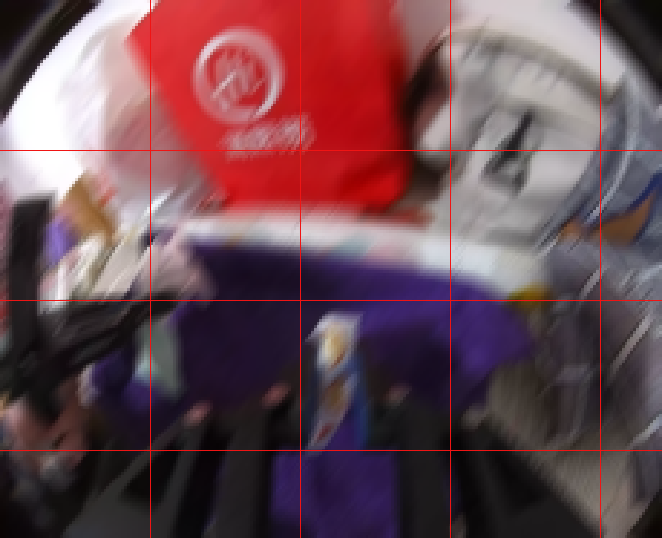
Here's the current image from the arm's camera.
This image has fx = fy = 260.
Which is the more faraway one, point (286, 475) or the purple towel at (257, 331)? purple towel at (257, 331)
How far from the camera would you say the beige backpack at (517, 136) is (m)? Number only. 0.123
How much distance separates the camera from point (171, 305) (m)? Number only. 0.178
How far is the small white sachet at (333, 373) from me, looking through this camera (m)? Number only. 0.109
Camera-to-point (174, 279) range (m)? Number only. 0.182
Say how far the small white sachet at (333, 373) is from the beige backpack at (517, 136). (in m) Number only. 0.191
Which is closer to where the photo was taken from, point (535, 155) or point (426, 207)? point (535, 155)
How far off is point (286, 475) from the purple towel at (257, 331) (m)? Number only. 0.113
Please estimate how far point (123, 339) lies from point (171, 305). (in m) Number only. 0.065
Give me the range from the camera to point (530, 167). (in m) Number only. 0.128
